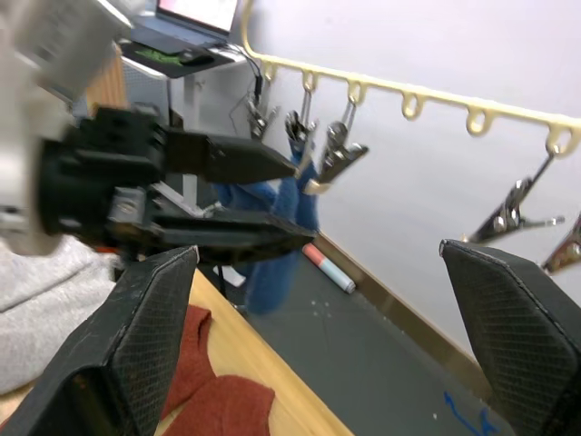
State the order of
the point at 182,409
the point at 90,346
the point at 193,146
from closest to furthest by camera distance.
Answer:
1. the point at 90,346
2. the point at 193,146
3. the point at 182,409

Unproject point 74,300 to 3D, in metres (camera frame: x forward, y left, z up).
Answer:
(0.334, 0.207, -0.081)

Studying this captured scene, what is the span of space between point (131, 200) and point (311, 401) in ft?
0.846

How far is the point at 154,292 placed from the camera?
0.075 metres

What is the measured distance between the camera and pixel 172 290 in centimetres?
8.6

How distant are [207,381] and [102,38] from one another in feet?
0.926

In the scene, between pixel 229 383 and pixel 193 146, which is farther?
pixel 229 383

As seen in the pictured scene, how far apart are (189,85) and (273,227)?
100.1 centimetres

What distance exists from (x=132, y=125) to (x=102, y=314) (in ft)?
0.352

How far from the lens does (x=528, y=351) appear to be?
6.8 cm

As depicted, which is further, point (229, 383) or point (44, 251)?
point (229, 383)

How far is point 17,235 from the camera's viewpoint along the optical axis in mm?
139

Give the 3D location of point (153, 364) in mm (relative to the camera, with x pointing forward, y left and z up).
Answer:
(73, 29, -31)

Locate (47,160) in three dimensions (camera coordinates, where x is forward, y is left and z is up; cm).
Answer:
(13.4, 9.3, 2.1)

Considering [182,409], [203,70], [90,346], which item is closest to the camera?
[90,346]

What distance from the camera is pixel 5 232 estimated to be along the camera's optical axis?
137 mm

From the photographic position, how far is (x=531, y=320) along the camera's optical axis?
2.63 inches

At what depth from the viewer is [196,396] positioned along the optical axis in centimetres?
30.1

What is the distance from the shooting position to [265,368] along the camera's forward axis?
33.1 centimetres

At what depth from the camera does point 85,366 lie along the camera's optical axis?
0.187 ft

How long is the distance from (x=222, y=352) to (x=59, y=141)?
0.835ft

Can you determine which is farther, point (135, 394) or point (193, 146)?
point (193, 146)

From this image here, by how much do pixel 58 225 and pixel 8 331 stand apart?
233mm
